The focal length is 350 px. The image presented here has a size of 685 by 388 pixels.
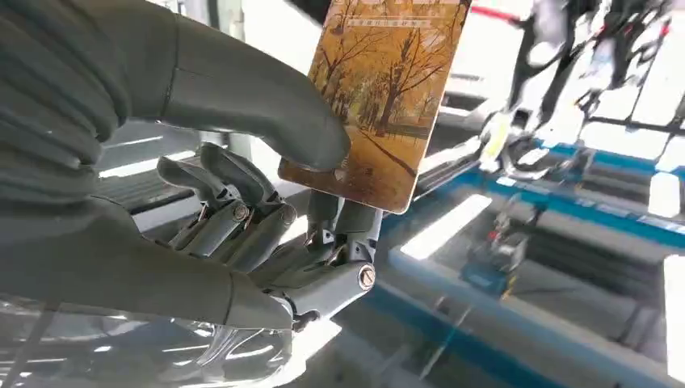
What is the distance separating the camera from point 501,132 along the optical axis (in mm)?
1832

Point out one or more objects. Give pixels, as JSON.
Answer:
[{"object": "card", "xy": [379, 97]}]

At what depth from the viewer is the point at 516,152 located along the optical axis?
1901 millimetres

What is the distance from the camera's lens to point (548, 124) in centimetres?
163.1
